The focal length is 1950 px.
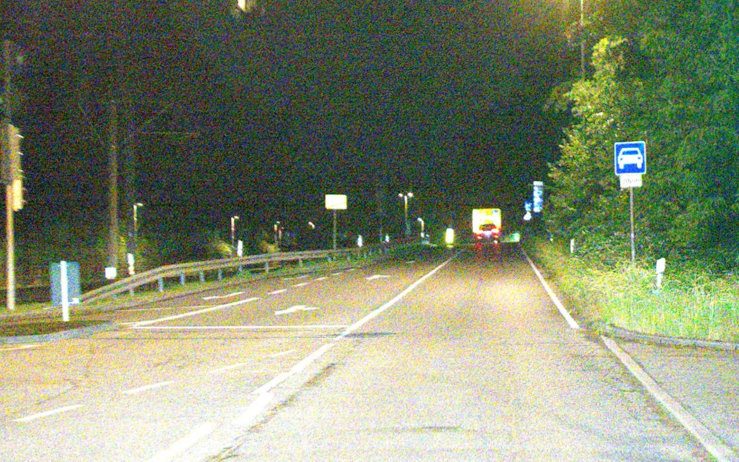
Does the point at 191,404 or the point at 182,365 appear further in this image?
the point at 182,365

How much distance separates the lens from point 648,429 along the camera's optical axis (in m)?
15.9

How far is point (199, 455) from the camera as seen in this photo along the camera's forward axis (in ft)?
45.7

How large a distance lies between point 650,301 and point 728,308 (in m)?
2.34

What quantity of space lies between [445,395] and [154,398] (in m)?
2.86

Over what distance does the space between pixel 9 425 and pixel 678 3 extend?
31.0 metres

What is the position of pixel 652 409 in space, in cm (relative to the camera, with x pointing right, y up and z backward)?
(257, -161, -1766)

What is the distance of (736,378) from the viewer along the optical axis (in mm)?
21126

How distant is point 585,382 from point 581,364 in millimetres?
2848

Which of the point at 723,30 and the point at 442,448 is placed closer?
the point at 442,448

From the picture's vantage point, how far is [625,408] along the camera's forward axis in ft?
58.3

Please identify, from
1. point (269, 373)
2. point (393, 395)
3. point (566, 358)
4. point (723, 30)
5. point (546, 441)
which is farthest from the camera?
point (723, 30)

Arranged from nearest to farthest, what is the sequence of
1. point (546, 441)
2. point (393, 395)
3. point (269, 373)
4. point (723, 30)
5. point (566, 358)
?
point (546, 441)
point (393, 395)
point (269, 373)
point (566, 358)
point (723, 30)

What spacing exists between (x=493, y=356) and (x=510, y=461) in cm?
1158

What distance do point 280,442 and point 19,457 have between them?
219 centimetres

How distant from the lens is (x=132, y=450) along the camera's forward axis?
14.4 m

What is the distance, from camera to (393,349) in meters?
27.0

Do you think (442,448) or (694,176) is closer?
(442,448)

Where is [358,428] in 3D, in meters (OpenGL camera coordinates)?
(-0.10, -1.62, -16.12)

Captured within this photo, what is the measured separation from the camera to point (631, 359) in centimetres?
2455

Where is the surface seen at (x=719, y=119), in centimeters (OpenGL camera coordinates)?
(633, 201, -3519)

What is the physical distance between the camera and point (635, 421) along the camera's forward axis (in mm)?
16522

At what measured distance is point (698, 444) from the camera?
14783 millimetres
